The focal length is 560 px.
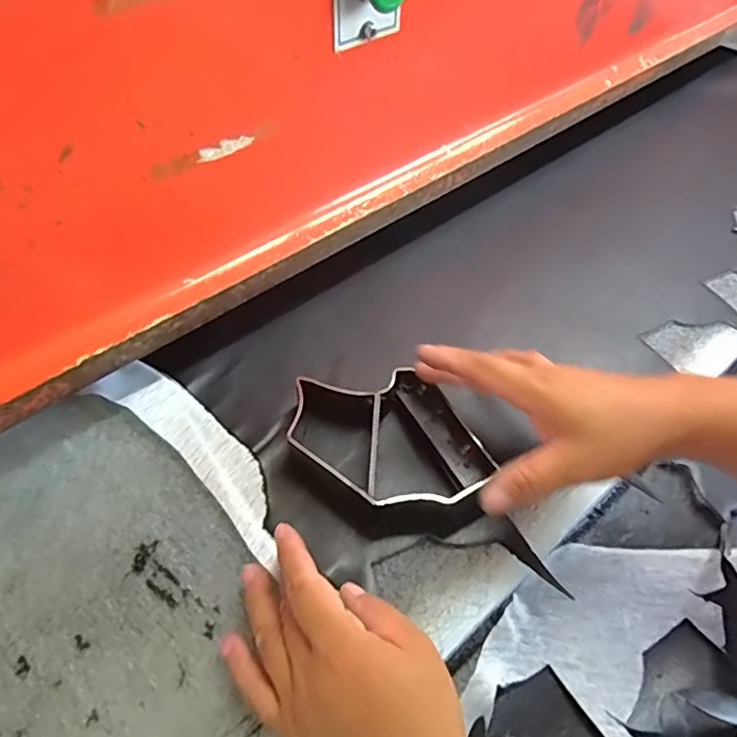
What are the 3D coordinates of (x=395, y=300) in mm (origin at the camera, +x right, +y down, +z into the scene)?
(24, -59, 490)

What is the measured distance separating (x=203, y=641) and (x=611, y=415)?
26.8 cm

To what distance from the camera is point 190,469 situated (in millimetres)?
390

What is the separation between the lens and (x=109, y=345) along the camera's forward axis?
1.234 ft

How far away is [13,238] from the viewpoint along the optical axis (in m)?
0.314

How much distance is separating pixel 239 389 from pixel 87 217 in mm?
160

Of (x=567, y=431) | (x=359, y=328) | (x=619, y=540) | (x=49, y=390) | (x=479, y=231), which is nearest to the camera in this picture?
(x=567, y=431)

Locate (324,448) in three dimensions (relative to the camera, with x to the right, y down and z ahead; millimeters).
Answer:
(-33, 59, 411)

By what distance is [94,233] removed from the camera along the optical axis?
344 mm

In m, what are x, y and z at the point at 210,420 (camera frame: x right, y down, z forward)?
(-0.117, 0.039, 0.414)

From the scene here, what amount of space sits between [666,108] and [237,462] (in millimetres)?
725

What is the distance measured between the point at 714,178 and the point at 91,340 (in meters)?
0.663

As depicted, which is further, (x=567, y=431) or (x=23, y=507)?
(x=23, y=507)

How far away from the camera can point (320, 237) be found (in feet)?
1.485

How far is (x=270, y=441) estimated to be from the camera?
0.408 meters

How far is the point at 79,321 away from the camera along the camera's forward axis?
35.9cm

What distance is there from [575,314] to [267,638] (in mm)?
369

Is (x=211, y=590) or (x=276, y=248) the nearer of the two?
(x=211, y=590)

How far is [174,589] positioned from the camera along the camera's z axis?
34.3cm

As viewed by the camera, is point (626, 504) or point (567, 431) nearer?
point (567, 431)

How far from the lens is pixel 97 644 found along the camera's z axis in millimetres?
322

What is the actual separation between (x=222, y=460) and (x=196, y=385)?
0.240 ft

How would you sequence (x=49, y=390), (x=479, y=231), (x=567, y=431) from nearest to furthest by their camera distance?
(x=567, y=431) → (x=49, y=390) → (x=479, y=231)
